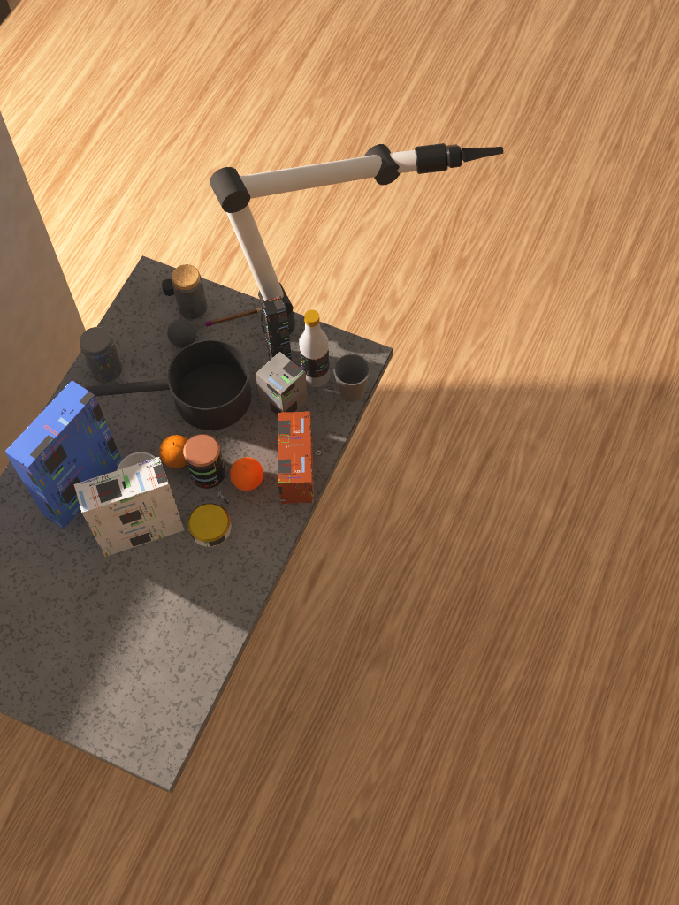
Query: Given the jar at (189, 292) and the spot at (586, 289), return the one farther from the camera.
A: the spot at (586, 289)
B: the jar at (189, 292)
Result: A
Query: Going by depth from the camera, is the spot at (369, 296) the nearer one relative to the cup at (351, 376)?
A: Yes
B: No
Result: B
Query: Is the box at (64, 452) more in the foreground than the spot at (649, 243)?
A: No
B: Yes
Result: B
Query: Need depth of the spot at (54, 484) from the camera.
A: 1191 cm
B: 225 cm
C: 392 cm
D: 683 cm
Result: B
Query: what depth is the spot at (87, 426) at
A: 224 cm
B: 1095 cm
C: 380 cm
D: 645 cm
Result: A
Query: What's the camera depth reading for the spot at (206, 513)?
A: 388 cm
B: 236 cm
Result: B
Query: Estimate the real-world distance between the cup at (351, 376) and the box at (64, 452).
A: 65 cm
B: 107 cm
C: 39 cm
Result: A
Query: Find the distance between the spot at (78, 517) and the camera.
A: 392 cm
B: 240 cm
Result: B
